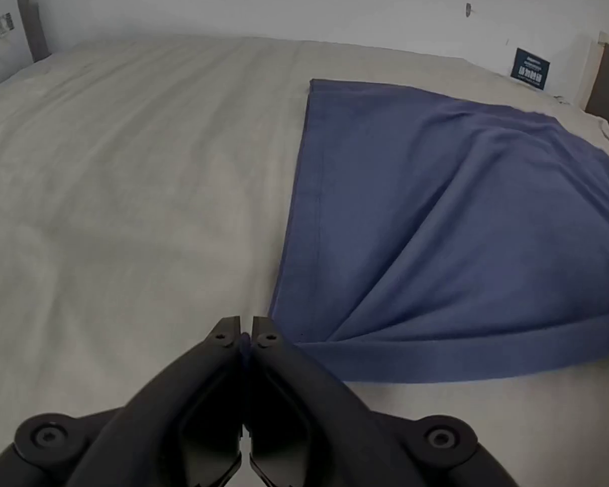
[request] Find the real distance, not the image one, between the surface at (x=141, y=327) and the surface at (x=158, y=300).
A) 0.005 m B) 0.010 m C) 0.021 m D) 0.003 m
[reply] C)
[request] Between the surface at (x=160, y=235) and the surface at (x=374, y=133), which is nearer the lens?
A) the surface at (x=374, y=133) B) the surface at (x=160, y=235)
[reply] B)
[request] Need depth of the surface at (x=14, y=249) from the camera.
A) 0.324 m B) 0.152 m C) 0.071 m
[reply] B)
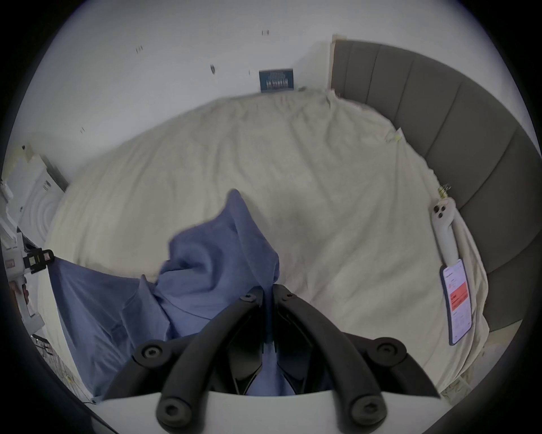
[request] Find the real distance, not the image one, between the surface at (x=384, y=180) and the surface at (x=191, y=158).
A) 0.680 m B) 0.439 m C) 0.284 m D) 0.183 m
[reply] B)
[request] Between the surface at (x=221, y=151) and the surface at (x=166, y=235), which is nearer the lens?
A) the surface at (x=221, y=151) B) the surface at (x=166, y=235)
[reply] B)
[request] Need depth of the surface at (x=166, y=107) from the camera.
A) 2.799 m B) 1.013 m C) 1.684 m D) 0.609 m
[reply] D)
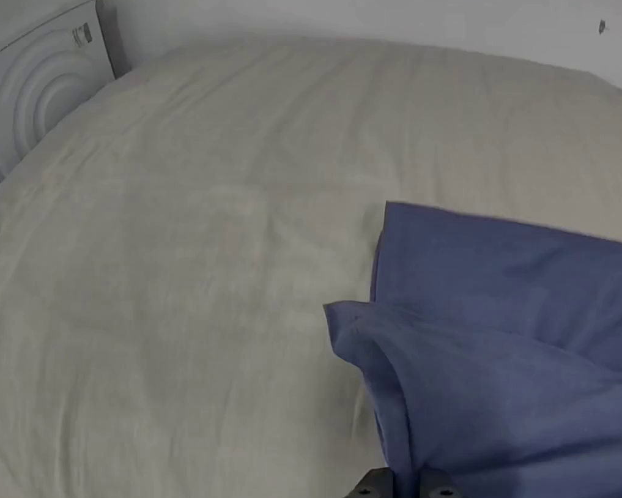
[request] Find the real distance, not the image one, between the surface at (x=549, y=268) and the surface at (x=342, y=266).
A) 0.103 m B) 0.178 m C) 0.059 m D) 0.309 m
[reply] B)
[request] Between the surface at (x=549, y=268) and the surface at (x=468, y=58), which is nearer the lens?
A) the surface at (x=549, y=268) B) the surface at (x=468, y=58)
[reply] A)
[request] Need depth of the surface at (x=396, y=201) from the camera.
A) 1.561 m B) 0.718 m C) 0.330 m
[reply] C)
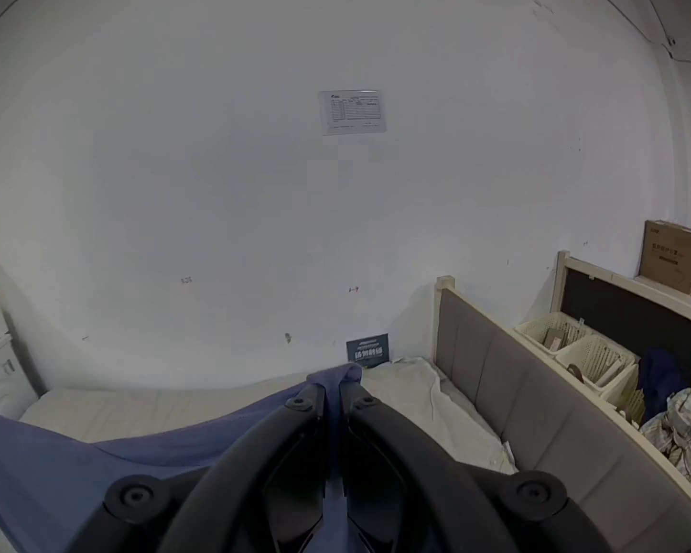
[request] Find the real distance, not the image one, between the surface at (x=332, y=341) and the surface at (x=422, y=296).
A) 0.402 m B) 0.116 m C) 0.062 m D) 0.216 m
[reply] A)
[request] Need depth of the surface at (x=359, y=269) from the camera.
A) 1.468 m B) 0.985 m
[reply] B)
